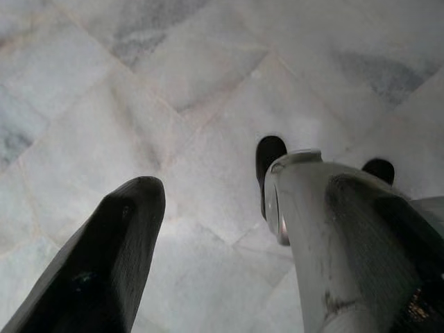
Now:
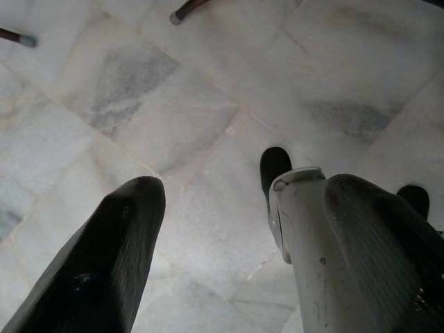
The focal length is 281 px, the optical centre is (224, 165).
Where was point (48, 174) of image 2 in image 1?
[62, 99]
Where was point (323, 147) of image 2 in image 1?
[349, 102]
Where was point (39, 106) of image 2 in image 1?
[59, 27]
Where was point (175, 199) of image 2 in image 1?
[190, 139]
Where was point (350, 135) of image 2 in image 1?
[379, 93]
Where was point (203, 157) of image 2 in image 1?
[224, 99]
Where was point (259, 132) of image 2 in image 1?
[285, 78]
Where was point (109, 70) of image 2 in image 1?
out of view
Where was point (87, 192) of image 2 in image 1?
[101, 122]
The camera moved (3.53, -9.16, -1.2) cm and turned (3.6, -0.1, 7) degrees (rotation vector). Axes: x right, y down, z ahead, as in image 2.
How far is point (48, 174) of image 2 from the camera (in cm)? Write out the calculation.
In image 1: (62, 99)
Lens distortion: small
Without the rotation = (62, 99) rotated by (-3.6, 0.1, -7) degrees = (59, 137)
Parallax in y = 137 − 174 = -37 px
Pixels from centre = 137 − 165 = -28 px
Depth = (focal length × move down − pixels from centre × move ahead) / parallax = (281 × (-9.16) − (-28) × (-1.2)) / (-37) = (-2573.96 − 33.6) / (-37) = -2607.56 / (-37) = 70.5 cm
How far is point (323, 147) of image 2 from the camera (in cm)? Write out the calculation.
In image 1: (349, 102)
Lens distortion: small
Without the rotation = (349, 102) rotated by (-3.6, 0.1, -7) degrees = (340, 106)
Parallax in y = 106 − 147 = -41 px
Pixels from centre = 106 − 165 = -59 px
Depth = (focal length × move down − pixels from centre × move ahead) / parallax = (281 × (-9.16) − (-59) × (-1.2)) / (-41) = (-2573.96 − 70.8) / (-41) = -2644.76 / (-41) = 64.5 cm
